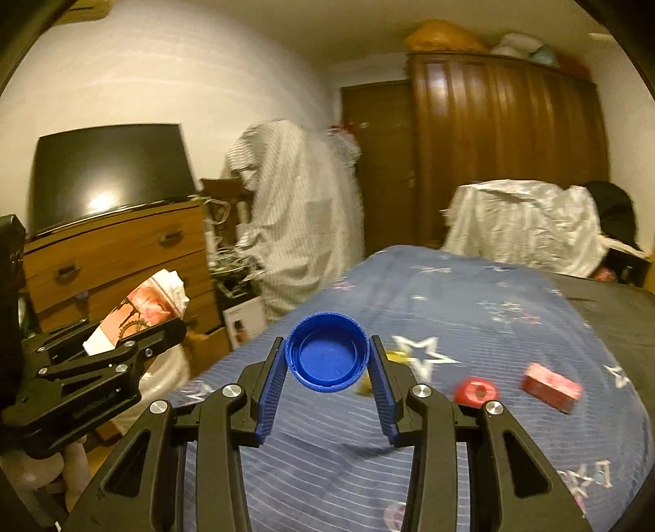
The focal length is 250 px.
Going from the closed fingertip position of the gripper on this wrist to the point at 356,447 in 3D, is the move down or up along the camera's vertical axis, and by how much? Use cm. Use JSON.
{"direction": "down", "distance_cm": 17.0}

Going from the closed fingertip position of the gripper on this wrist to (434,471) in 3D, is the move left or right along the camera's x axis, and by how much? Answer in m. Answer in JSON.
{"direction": "right", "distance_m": 0.026}

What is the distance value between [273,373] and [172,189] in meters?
1.173

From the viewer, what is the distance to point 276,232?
4.328ft

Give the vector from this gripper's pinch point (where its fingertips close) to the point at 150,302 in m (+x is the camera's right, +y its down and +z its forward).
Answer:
(-0.125, -0.021, 0.016)

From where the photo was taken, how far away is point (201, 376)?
0.357 metres

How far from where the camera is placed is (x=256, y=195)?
53.40 inches

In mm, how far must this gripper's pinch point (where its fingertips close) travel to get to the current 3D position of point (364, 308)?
506

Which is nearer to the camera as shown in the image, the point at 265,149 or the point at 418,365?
the point at 418,365

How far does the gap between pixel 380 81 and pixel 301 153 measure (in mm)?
1609

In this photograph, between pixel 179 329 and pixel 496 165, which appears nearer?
pixel 179 329

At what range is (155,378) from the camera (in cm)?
33.1

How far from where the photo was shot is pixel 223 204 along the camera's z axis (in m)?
1.222

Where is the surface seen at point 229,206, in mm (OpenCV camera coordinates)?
(-533, -401, 1248)

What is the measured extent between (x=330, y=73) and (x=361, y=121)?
73.1 centimetres

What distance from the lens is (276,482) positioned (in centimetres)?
21.3

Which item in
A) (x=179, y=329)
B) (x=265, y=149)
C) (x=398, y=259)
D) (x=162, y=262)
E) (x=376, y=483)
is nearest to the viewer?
(x=179, y=329)

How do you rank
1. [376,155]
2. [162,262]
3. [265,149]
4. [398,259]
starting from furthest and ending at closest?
[376,155], [265,149], [398,259], [162,262]

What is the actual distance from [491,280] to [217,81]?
1.826m

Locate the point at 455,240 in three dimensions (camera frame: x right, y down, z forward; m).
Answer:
(0.738, -0.235, 1.310)

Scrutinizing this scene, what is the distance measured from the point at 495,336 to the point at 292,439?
48.5cm

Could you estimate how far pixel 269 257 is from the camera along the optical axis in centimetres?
126.4

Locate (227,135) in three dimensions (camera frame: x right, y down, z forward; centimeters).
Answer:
(-62.7, -90.7, 129.7)

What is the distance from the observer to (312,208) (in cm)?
146.4

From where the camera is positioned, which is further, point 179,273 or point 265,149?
point 265,149

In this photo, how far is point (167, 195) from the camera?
90.8 cm

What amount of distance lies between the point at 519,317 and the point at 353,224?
1682mm
